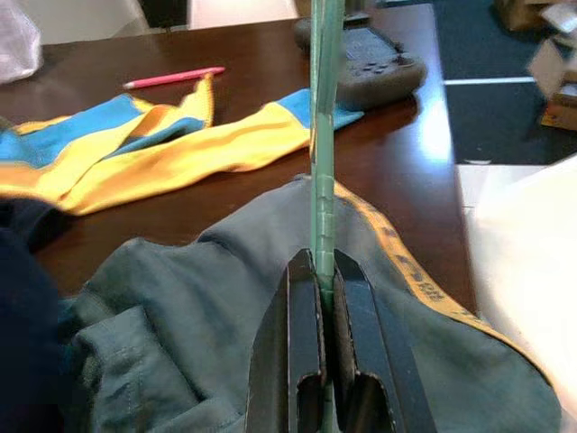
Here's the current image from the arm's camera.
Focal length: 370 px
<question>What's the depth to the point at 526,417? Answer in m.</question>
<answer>0.134 m</answer>
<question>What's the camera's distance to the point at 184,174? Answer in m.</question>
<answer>0.303 m</answer>
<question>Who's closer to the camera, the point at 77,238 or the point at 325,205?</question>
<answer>the point at 325,205</answer>
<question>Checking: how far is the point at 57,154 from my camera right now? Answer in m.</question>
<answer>0.378 m</answer>
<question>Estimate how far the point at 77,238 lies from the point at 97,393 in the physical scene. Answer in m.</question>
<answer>0.154 m</answer>
